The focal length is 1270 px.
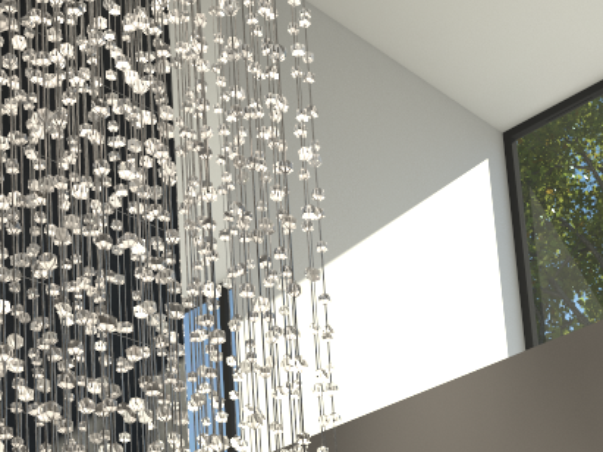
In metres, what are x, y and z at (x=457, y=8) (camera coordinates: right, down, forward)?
(0.84, -1.11, 7.29)

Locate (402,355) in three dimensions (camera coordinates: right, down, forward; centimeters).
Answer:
(51, 64, 667)

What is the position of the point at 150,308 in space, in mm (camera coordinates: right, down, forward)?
(-393, 218, 3473)

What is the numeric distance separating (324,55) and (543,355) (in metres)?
2.99

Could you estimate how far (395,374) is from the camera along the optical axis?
6.57 m

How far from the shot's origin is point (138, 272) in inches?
154

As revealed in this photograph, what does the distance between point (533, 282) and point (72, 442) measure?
4.47 m

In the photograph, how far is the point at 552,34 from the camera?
7487 millimetres

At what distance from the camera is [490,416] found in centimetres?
464

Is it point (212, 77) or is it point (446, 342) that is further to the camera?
point (446, 342)

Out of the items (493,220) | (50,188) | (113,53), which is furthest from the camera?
(493,220)

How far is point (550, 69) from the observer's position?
25.4ft

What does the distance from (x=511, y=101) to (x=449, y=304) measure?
1.48m

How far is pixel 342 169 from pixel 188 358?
67.7 inches

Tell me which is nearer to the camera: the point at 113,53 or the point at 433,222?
the point at 113,53

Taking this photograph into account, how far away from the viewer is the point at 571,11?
7.32 metres

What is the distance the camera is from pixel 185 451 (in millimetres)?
3187

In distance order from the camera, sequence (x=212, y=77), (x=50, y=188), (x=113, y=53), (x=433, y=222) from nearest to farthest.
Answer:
(x=50, y=188), (x=113, y=53), (x=212, y=77), (x=433, y=222)

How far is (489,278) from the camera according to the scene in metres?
7.57

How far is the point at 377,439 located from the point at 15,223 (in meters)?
1.90

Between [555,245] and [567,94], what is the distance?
2.94 feet

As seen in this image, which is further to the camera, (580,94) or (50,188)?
(580,94)

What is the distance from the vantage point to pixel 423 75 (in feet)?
25.5
